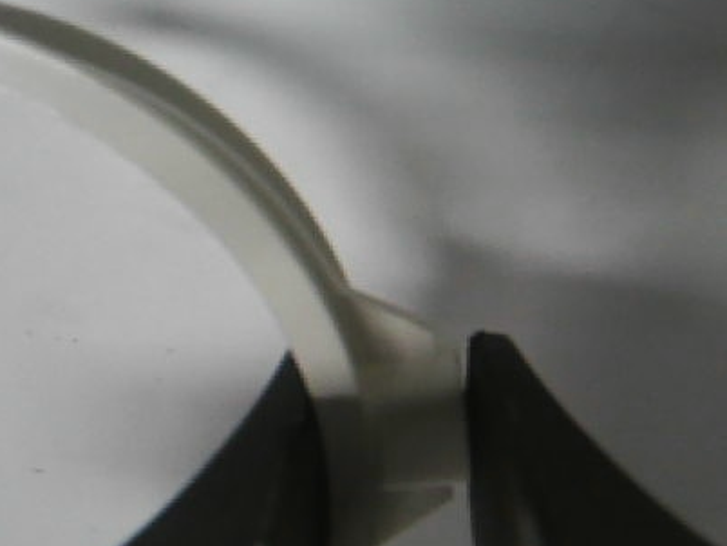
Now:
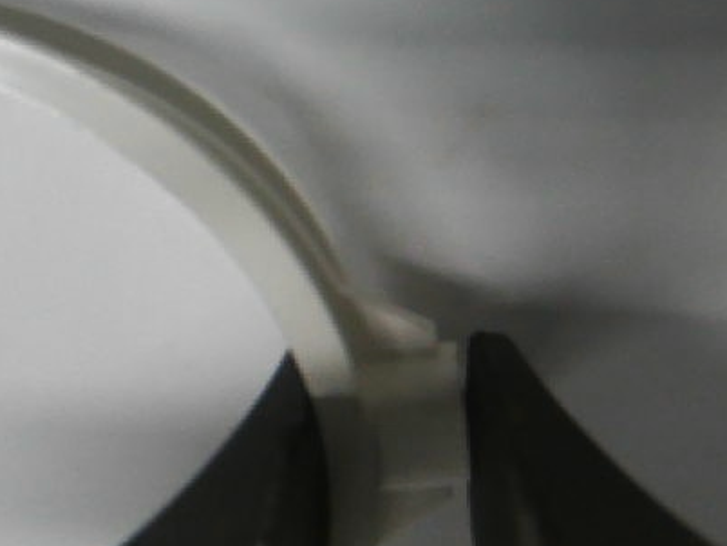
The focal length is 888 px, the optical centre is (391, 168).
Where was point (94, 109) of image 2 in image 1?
moved
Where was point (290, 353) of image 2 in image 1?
on the gripper
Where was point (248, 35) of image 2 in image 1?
[33, 0]
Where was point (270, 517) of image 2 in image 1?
on the gripper
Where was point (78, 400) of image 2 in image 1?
out of view
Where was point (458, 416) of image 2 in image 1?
on the gripper
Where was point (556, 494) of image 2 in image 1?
on the gripper
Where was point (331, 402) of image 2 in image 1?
on the gripper
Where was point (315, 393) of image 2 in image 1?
on the gripper
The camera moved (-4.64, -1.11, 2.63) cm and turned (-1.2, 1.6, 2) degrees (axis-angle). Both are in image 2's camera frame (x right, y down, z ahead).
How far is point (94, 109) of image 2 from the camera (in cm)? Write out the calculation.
Same point in image 1: it moved, so can't triangulate
Estimated depth ≈ 9.5 cm
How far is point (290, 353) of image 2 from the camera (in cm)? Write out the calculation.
Same point in image 1: it moves with the camera, so can't triangulate
Estimated depth ≈ 10.2 cm
